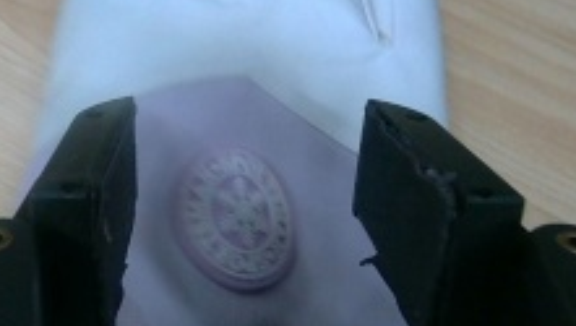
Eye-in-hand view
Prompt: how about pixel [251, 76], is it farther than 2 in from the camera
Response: Yes.

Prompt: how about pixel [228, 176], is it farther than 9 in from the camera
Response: No.

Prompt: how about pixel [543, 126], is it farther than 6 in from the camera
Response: Yes.

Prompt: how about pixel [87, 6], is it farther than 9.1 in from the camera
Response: No.

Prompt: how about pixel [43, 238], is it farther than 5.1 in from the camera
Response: No.

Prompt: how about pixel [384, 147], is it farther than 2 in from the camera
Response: Yes.

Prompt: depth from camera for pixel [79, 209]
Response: 2.6 in.

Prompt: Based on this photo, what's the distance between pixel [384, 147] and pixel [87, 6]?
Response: 3.5 in.

